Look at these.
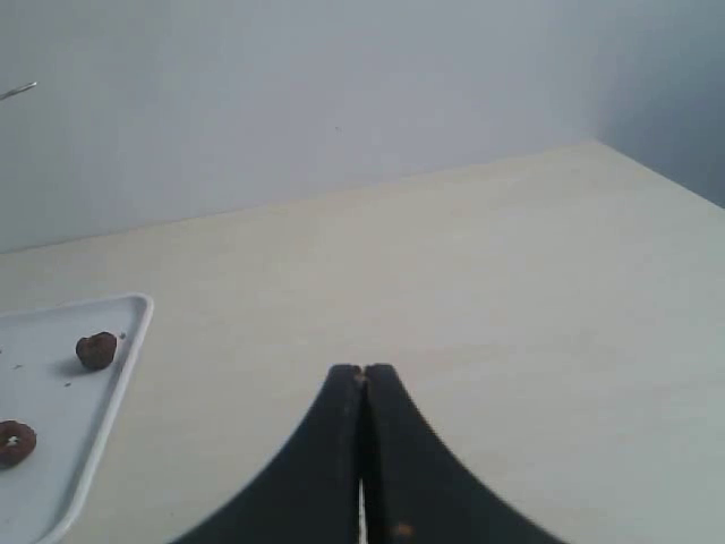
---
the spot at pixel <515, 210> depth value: 60.5 cm
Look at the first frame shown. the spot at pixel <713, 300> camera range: 43.6 cm
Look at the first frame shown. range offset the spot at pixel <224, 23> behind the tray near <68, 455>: 22.4 cm
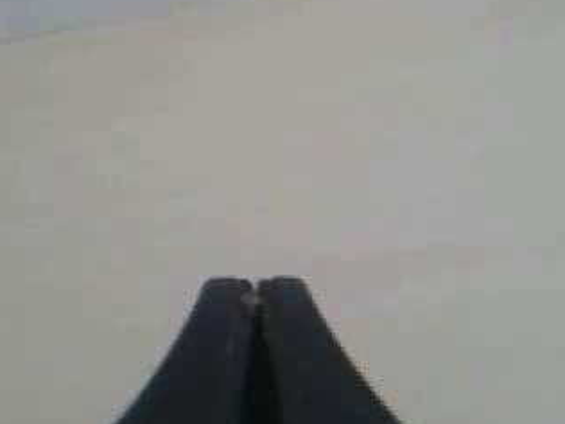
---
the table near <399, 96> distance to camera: 54.4 cm
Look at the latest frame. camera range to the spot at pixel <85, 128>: 55.1 cm
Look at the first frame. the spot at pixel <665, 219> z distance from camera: 55.5 cm
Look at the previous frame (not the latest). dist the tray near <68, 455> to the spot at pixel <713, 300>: 47.8 cm
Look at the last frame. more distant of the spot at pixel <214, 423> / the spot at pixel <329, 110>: the spot at pixel <329, 110>
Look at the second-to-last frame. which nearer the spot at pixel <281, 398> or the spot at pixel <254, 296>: the spot at pixel <281, 398>
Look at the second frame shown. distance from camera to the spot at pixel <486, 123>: 51.1 cm
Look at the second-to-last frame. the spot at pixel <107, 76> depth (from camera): 60.0 cm
